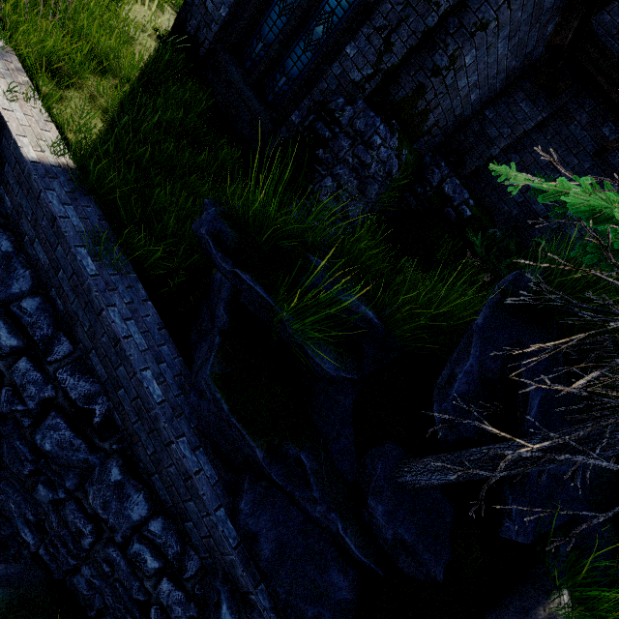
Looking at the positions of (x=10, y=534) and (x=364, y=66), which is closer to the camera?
(x=10, y=534)

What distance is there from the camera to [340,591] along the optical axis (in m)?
2.82

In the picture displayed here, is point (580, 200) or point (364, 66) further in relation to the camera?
point (364, 66)

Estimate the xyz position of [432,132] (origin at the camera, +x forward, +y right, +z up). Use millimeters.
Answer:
(7086, 2823, 4041)

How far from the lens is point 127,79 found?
17.8 ft

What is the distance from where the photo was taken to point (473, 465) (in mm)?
2498

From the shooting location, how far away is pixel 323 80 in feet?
19.5

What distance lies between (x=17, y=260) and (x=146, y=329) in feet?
6.37

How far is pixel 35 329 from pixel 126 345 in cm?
135

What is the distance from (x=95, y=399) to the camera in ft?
11.2

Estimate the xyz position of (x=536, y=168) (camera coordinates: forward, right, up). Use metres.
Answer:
(7.09, 5.19, 3.22)

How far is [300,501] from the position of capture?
2.83 m

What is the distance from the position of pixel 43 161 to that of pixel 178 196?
1.51 meters

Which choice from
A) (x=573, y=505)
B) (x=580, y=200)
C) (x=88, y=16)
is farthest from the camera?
(x=88, y=16)

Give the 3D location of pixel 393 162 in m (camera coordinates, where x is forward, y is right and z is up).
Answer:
(5.94, 1.60, 2.81)

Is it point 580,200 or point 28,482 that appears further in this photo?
point 28,482

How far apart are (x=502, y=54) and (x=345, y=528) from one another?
7.96 m

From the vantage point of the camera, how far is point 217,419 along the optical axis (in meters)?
2.77

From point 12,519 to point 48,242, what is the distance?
3.44m

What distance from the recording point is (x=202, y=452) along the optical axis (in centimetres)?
307

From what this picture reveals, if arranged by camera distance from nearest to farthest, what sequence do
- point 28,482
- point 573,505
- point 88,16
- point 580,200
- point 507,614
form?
point 580,200 → point 507,614 → point 573,505 → point 28,482 → point 88,16

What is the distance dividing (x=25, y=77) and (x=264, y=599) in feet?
21.3

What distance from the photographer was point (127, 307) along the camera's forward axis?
330 cm
